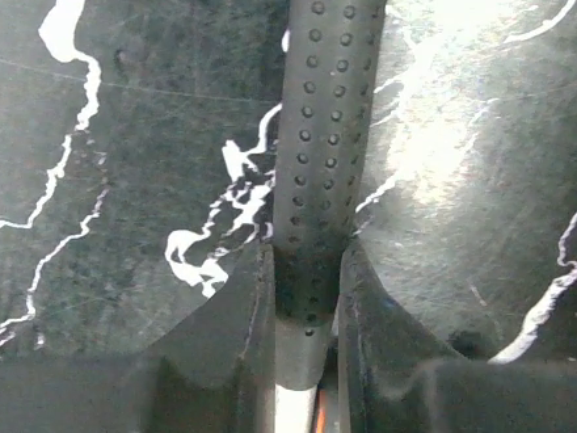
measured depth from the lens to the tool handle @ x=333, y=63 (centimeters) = 11.3
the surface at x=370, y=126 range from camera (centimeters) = 12.6
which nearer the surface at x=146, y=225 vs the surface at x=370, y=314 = surface at x=370, y=314
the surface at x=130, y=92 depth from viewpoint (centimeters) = 13.0
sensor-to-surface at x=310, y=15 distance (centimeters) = 11.0
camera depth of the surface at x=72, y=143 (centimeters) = 13.7
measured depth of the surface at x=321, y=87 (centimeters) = 11.6
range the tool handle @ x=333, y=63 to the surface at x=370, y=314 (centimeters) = 5.1
